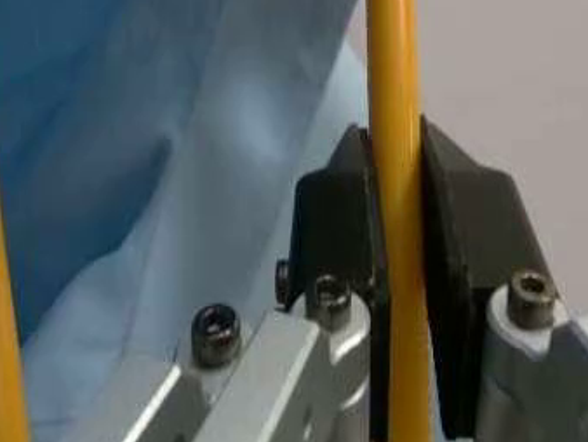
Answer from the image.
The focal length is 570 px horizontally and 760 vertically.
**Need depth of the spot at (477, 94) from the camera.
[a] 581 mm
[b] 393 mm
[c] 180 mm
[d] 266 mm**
a

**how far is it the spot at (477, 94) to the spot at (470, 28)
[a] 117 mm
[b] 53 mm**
b

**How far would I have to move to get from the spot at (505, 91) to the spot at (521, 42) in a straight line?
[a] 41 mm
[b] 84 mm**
a

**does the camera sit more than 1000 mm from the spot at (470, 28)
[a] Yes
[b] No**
b

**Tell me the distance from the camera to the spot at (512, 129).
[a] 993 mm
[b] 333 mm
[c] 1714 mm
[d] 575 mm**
d

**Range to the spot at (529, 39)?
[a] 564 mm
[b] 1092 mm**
a

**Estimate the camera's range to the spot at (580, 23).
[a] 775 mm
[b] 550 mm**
b

